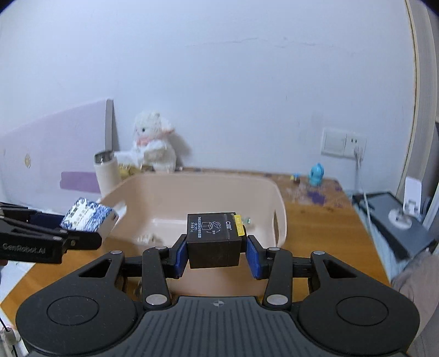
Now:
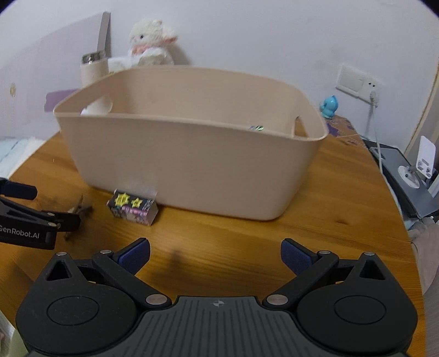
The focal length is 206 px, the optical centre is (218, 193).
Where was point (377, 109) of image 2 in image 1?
[362, 161]
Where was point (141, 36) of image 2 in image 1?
[143, 129]
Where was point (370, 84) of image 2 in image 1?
[353, 141]
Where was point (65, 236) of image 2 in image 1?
hidden
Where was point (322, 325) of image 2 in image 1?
on the gripper
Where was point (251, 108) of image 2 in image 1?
[239, 203]
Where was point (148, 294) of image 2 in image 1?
on the gripper
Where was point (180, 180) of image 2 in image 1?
[185, 279]
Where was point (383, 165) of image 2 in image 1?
[372, 216]
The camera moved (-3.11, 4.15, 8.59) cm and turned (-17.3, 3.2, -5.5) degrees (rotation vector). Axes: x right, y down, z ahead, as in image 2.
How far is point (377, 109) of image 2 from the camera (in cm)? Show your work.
Match in image 1: (362, 161)
Lens distortion: too large to triangulate
Depth ~ 50.3 cm
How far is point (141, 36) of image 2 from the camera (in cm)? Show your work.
Match in image 1: (143, 129)
Lens distortion: too large to triangulate
Depth ~ 42.6 cm
